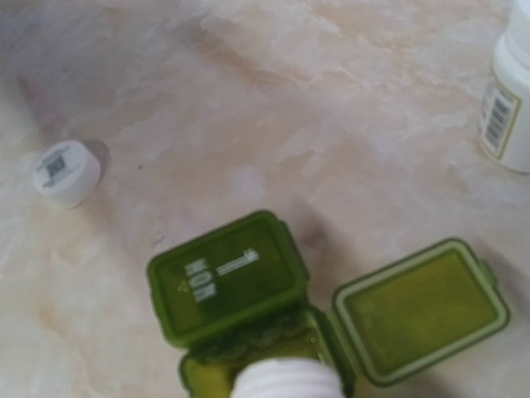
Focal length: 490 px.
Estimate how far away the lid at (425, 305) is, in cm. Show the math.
Physical size ≈ 4.0 cm
Endpoints: (351, 343), (491, 273)
Size in the image = √((491 − 351)² + (343 − 273)²) = 157 px
Distance = focal length × physical size ÷ size in the image = 490 × 4.0 ÷ 157 = 12.5 cm
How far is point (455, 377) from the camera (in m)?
0.13
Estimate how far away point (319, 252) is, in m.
0.16
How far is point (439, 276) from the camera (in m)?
0.12
